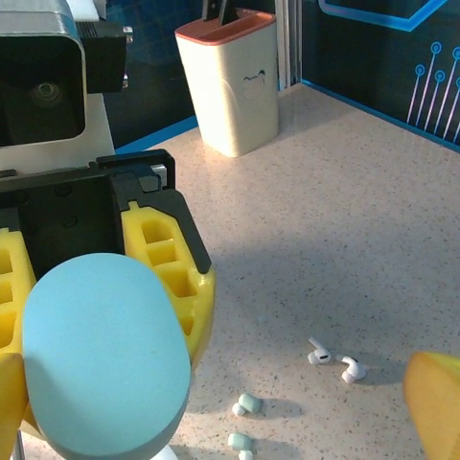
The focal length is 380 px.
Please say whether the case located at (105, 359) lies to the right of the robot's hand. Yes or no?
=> No.
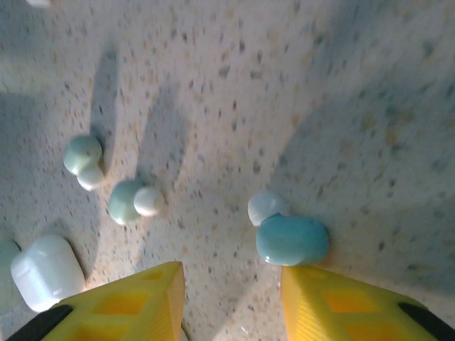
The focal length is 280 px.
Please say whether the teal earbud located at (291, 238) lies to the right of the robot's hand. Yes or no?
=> Yes.
